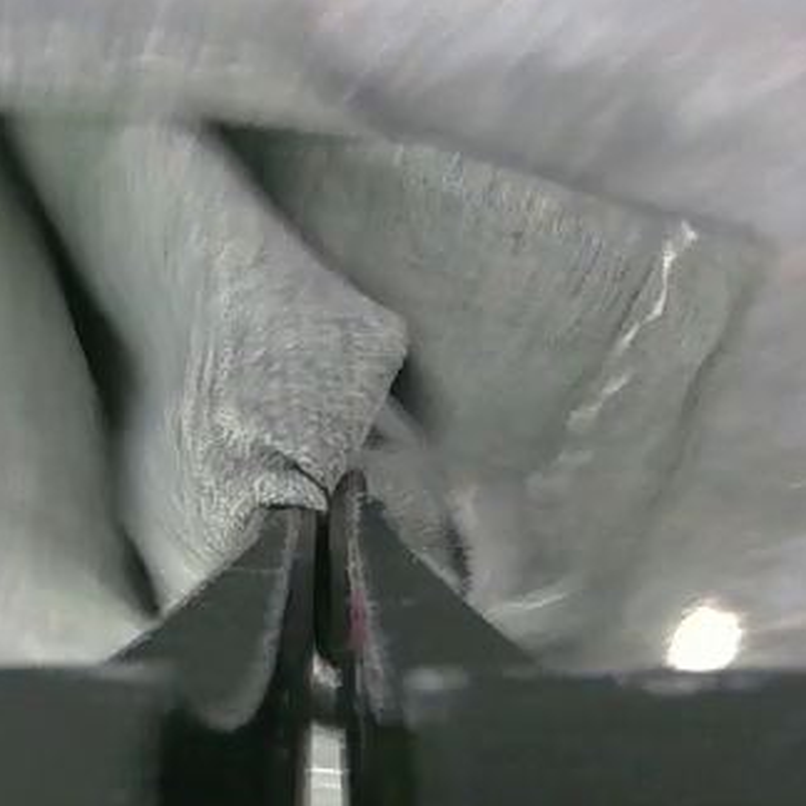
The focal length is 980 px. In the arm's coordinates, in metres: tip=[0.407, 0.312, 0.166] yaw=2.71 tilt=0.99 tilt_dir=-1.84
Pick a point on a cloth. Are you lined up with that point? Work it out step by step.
Cloth: at (269, 352)
Where the gripper would land, going straight down: (447, 473)
Error right in the image ~ -0.026 m
Error up in the image ~ 0.027 m
Image right, in the arm's axes = (cos(yaw), sin(yaw)) = (cos(2.71), sin(2.71)) = (-0.908, 0.418)
Image up, in the arm's axes = (-sin(yaw), cos(yaw)) = (-0.418, -0.908)
Move = error right * image right + error up * image up = -0.026 * (-0.908, 0.418) + 0.027 * (-0.418, -0.908) = (0.012, -0.035) m
Goal = tip + move = (0.407, 0.312) + (0.012, -0.035) = (0.419, 0.277) m
Length of the move = sqrt(0.012**2 + (-0.035)**2) = 0.037 m
Lined up (within 0.02 m)? 0.037 >= 0.02, so no
